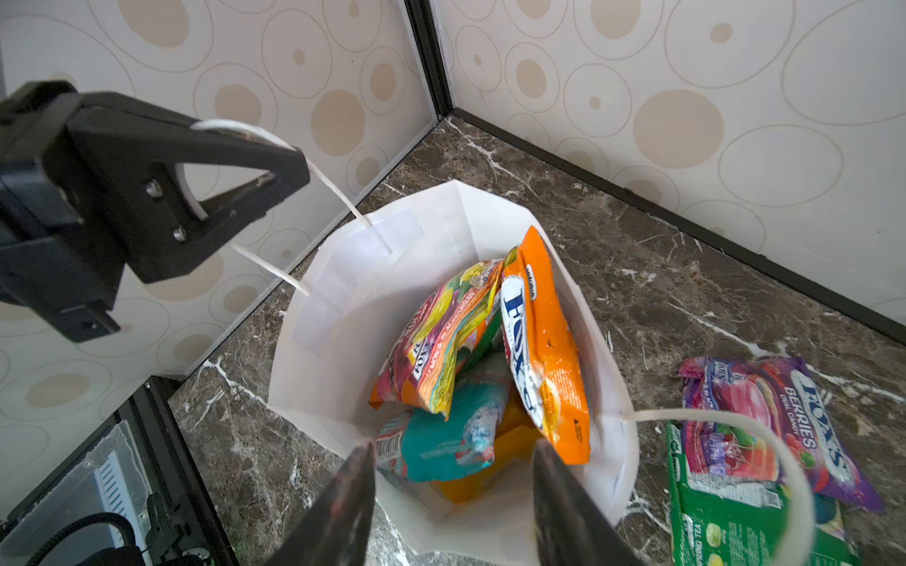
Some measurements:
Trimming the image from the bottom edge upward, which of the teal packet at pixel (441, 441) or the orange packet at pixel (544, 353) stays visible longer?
the orange packet
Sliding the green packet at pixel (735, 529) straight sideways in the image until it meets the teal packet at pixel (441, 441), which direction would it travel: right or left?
left
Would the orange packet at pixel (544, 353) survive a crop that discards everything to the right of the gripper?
no
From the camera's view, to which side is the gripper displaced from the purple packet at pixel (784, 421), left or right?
left
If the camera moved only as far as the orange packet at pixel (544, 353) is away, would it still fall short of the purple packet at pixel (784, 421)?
yes
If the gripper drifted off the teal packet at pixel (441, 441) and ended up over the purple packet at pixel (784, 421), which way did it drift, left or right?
right
